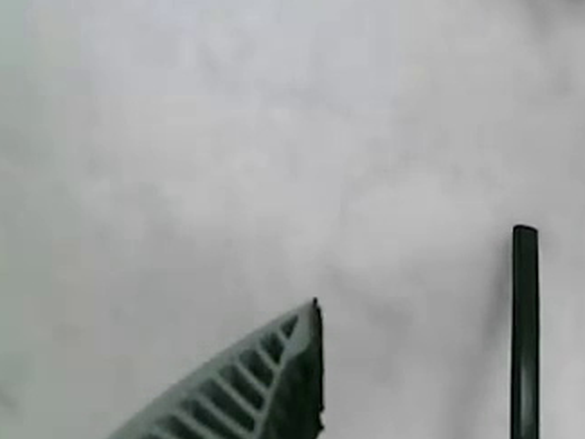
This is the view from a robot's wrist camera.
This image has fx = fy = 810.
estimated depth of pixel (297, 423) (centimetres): 11.0
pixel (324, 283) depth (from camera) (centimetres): 17.3
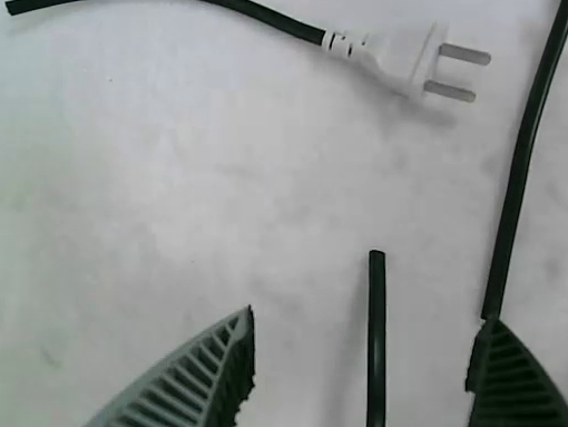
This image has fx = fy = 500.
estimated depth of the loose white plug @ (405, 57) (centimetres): 16.2
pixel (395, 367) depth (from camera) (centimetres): 15.5
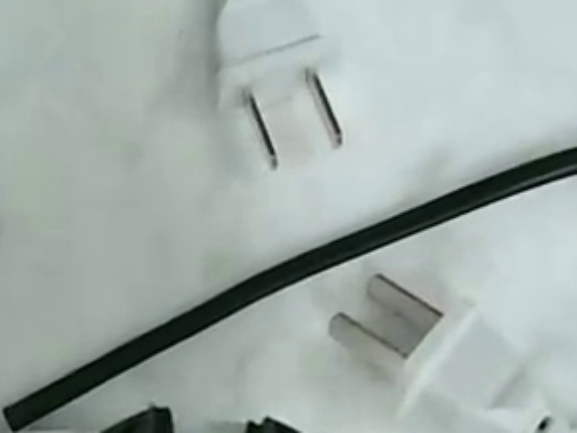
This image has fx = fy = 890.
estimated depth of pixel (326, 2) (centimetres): 18.5
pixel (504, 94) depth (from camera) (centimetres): 18.2
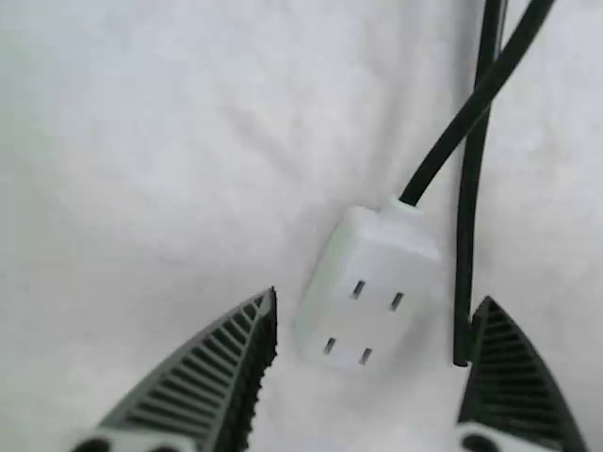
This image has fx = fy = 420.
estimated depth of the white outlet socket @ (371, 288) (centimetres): 13.9
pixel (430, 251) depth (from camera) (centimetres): 13.6
